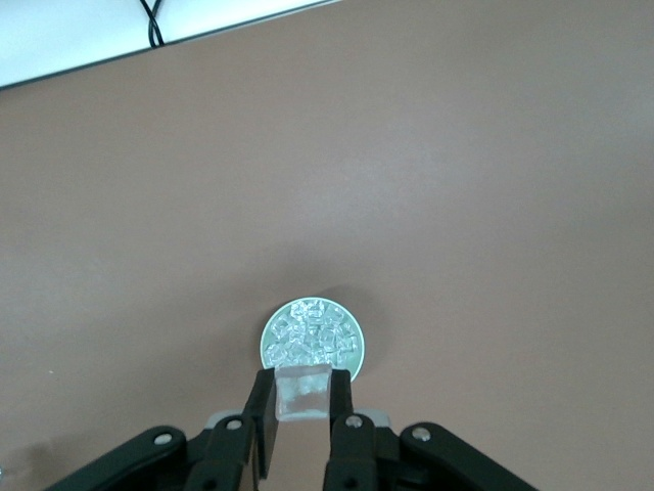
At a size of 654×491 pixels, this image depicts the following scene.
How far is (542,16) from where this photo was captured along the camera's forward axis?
550 millimetres

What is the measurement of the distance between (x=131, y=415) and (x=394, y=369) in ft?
1.25

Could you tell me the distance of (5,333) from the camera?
21.58 inches

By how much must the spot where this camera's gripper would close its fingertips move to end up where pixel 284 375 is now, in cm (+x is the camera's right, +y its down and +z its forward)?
(-0.8, -0.5, 0.5)

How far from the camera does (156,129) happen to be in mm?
542

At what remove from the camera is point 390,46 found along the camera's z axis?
0.55 m

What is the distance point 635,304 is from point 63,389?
83.0 cm

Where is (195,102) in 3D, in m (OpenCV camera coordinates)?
(-0.184, -0.199, 0.542)

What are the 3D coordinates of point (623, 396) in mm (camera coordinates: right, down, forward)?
(434, 220, 577)

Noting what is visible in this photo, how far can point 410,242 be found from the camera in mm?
558

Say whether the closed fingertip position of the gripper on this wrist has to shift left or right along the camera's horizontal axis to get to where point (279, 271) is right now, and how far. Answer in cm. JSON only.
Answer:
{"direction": "left", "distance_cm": 5.9}

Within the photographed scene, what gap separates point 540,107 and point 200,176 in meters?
0.49

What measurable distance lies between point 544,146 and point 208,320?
53.4 cm

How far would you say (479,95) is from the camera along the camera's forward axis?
0.55 m

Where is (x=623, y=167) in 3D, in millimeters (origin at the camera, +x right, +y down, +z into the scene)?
(423, -115, 562)

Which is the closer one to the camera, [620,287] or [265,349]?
[265,349]

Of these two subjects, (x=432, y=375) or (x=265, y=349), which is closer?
(x=265, y=349)

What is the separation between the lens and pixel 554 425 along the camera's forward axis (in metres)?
0.58

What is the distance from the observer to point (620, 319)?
1.875 ft

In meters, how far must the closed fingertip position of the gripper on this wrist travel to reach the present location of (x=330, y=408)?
0.04

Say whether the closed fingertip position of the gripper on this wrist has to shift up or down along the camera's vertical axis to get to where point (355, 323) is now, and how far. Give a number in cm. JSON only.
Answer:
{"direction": "down", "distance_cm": 4.0}

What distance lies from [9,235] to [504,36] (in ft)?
2.44

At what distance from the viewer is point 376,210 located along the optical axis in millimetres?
555

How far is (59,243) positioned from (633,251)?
2.676ft
